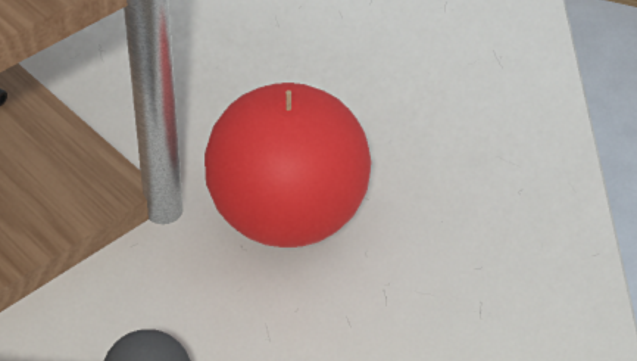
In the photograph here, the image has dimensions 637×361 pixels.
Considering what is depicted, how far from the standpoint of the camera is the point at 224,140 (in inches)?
23.12

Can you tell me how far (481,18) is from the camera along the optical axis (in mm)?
754

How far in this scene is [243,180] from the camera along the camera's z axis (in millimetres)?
578

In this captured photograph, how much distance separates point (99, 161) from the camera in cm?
64.2

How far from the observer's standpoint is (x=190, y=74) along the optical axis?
2.338 ft

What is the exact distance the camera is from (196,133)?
0.680 m

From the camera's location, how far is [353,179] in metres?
0.588

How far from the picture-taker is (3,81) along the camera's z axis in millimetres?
681

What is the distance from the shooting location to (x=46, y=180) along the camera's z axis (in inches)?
24.84
